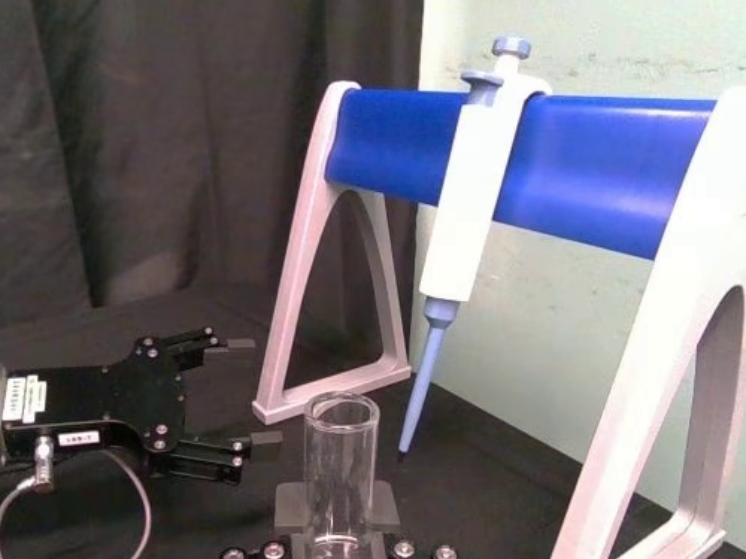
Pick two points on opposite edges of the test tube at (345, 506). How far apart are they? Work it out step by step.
True size ≈ 1.5 cm
Endpoints: (308, 506), (370, 506)
Size in the image = 370 - 308 = 62 px
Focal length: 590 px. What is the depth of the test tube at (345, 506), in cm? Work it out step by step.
Depth = focal length × true size / size in the image = 590 × 1.5 / 62 = 14.3 cm
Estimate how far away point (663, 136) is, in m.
0.25
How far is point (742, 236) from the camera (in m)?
0.24
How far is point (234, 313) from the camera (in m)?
0.73
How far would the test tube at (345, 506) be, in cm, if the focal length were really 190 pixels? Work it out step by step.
Depth = focal length × true size / size in the image = 190 × 1.5 / 62 = 4.6 cm
